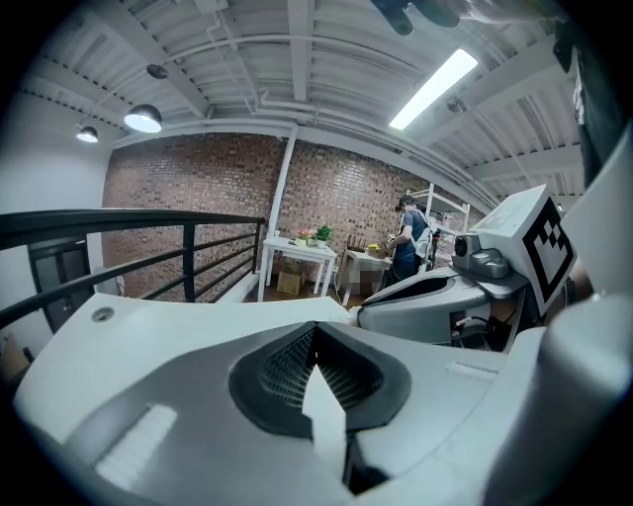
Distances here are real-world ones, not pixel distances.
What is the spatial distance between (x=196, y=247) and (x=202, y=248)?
6.6 cm

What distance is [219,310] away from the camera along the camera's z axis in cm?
35.7

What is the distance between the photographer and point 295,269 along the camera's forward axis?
2413 millimetres

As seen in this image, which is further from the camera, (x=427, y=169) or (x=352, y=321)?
(x=427, y=169)

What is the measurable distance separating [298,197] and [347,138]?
132.9 cm

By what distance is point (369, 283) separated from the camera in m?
2.742

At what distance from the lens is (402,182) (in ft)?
7.899

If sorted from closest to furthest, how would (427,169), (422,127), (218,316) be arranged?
(218,316) → (422,127) → (427,169)

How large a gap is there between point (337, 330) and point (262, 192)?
2.501 metres

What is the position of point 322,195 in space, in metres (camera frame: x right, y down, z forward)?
(0.076, -0.918, 2.298)

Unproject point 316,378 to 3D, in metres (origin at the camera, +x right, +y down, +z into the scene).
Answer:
(-0.005, 0.266, 0.262)

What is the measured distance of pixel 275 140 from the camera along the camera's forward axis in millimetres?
2059

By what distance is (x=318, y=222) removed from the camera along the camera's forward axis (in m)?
2.377

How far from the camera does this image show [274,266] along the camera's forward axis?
239.2 centimetres

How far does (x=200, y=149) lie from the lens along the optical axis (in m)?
1.888

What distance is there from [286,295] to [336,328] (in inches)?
80.12

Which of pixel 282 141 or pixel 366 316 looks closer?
pixel 366 316

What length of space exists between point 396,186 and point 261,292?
2.758 m

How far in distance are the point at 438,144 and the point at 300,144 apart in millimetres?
2489

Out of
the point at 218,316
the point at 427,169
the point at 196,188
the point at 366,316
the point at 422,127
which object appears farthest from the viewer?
the point at 427,169

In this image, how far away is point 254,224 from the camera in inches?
89.67

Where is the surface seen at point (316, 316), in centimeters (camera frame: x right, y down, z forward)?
(-0.7, 20.3, 45.1)

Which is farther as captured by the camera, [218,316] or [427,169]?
[427,169]
